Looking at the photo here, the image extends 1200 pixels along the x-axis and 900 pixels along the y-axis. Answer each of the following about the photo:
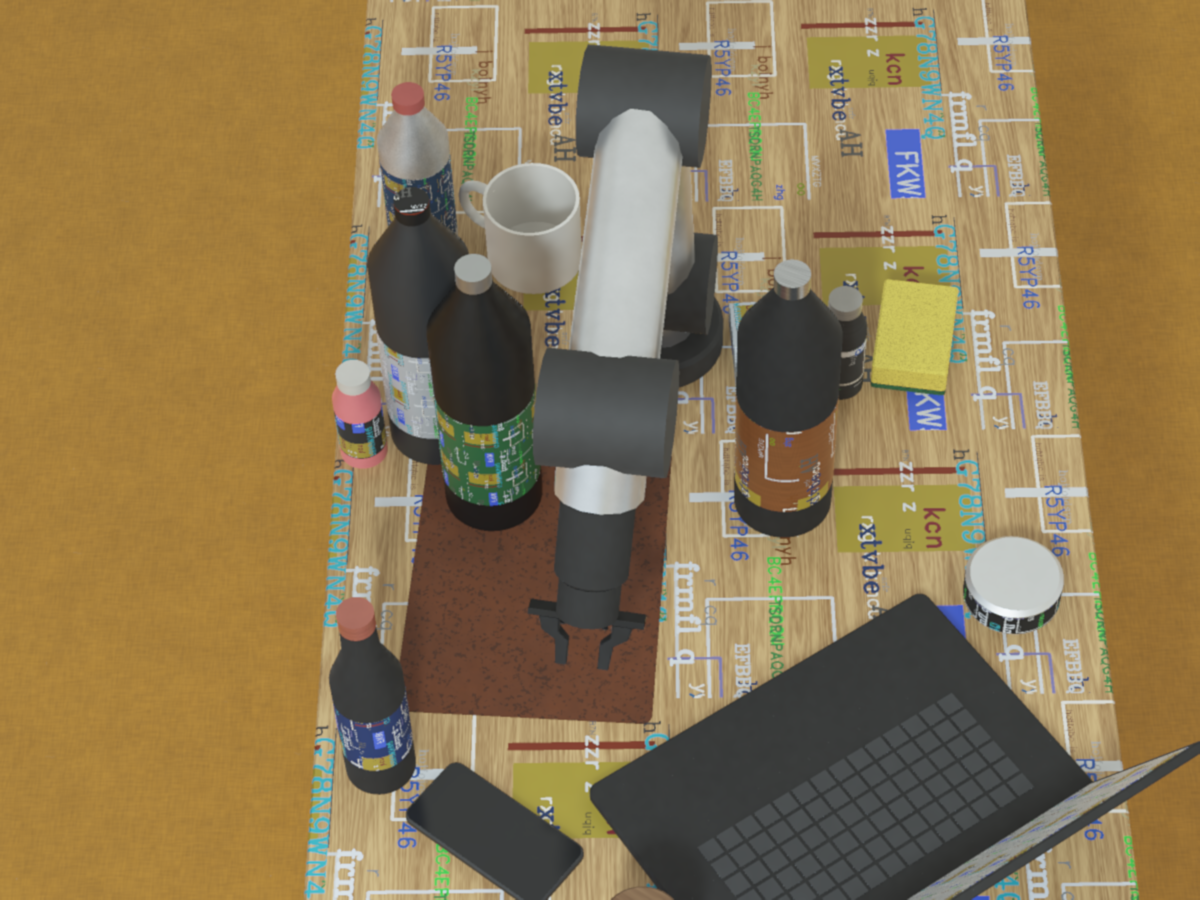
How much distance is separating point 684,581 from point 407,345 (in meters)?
0.321

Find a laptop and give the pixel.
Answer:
[862,778]

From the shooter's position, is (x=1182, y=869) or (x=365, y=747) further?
(x=1182, y=869)

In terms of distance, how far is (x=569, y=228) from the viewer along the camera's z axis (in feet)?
8.700

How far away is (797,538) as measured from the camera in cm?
252.2

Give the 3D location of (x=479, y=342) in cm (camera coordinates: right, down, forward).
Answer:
(-9.9, -8.9, 233.8)

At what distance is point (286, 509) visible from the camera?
3380 millimetres

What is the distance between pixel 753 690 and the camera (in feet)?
7.922

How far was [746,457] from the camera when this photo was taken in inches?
96.69

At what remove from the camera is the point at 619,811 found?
2.347 meters

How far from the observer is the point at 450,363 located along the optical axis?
2.352 m

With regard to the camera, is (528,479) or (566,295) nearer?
(528,479)

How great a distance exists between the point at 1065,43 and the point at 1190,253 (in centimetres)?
39.4

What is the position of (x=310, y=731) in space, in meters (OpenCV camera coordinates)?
(-0.326, 0.317, 3.195)

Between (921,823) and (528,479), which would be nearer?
(921,823)

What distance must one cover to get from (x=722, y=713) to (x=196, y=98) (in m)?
1.681

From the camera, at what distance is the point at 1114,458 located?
11.135 ft

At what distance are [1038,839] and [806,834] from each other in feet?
0.842
